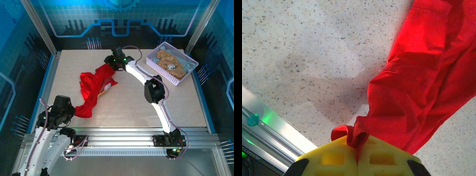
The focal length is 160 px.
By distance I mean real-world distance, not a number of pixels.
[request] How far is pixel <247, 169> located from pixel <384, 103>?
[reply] 176 mm
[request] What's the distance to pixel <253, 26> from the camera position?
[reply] 176 mm
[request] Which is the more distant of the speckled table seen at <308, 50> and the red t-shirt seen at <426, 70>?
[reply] the red t-shirt
